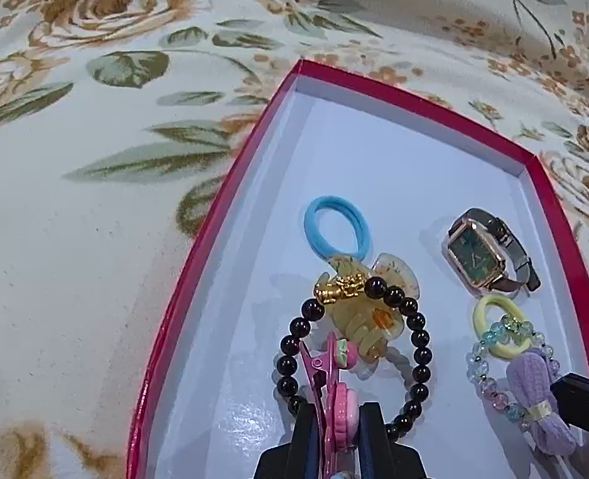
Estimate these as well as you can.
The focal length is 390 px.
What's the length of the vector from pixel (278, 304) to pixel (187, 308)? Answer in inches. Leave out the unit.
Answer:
1.7
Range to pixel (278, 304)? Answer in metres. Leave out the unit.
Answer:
0.163
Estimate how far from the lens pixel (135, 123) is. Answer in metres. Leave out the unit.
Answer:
0.241
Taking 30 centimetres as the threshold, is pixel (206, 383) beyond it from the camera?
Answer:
Nope
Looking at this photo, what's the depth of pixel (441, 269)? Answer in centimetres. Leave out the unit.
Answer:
19.9
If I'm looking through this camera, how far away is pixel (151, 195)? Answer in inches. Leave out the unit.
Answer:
7.5
